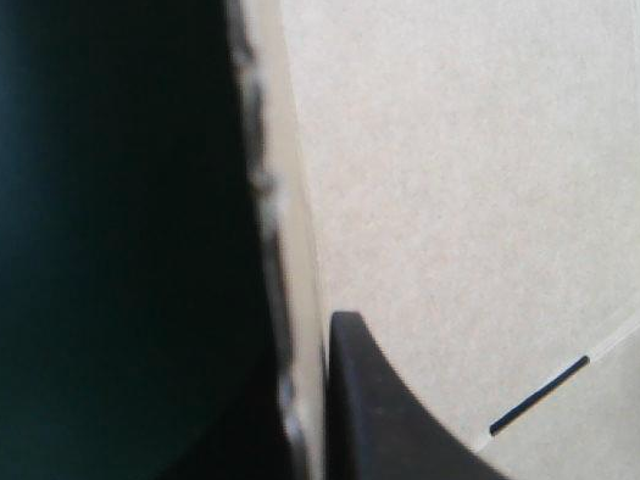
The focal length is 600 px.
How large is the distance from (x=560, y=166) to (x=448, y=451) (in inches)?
7.99

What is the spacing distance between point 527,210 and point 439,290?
0.174 feet

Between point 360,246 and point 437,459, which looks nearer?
point 437,459

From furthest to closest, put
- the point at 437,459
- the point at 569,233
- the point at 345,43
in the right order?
1. the point at 569,233
2. the point at 345,43
3. the point at 437,459

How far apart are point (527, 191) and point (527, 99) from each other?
0.120 ft

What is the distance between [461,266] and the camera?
229mm

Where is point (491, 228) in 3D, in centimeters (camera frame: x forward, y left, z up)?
(23.5, -6.7, 0.5)

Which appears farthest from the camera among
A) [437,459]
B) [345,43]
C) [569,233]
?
[569,233]

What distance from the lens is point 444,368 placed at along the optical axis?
0.23 m

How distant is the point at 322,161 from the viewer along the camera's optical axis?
0.623 feet

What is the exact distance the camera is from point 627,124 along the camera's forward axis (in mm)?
269

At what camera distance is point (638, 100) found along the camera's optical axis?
270 millimetres

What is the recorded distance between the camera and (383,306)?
213mm

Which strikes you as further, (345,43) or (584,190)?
(584,190)

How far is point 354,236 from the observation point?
20.1 cm

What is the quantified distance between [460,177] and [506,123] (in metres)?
0.03

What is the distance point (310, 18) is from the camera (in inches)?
7.05

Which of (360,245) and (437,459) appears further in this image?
(360,245)

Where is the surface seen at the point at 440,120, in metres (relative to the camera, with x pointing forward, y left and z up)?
(0.213, -0.043, 0.043)

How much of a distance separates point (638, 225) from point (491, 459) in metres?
0.13

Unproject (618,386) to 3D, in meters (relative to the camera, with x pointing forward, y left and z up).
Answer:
(0.292, -0.140, -0.069)

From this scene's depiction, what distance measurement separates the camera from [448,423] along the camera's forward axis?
0.780 feet
